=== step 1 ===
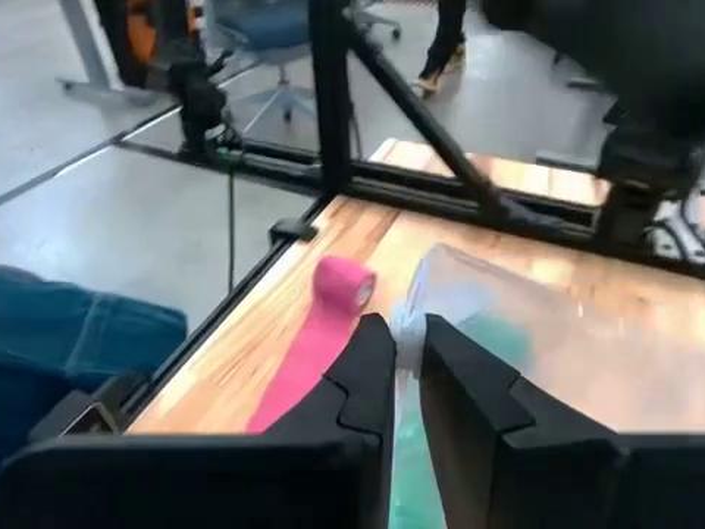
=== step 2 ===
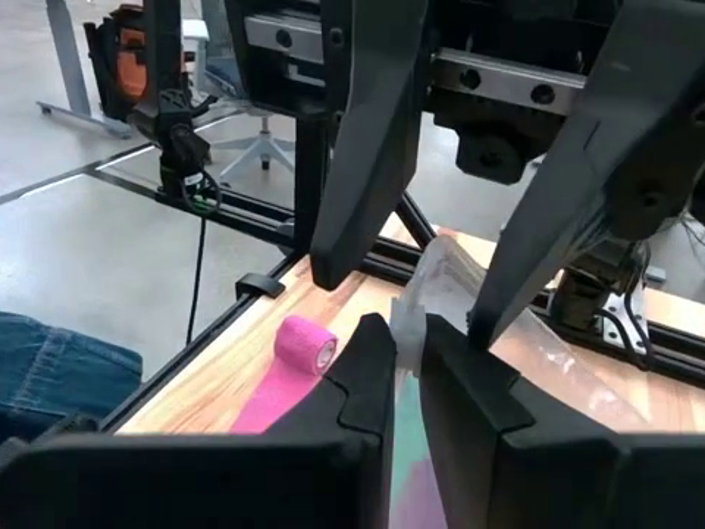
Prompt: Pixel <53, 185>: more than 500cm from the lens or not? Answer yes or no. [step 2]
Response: No

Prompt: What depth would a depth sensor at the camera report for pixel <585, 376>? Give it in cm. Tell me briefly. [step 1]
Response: Roughly 43.3cm.

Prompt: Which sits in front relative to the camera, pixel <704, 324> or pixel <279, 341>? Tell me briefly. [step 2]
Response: It looks like pixel <279, 341> is nearer.

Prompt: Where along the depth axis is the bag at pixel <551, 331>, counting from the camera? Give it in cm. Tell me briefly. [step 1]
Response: I'd estimate 47.5cm.

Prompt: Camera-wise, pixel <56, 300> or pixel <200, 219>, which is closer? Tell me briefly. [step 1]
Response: Pretty sure it's pixel <56, 300>.

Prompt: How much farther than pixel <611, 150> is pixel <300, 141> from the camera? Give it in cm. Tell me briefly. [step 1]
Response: Around 193.7cm, I think.

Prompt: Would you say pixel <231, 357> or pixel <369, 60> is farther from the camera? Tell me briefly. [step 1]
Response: It would be pixel <369, 60>.

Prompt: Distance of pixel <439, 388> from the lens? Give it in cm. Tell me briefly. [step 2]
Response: I'd say 8.4cm.

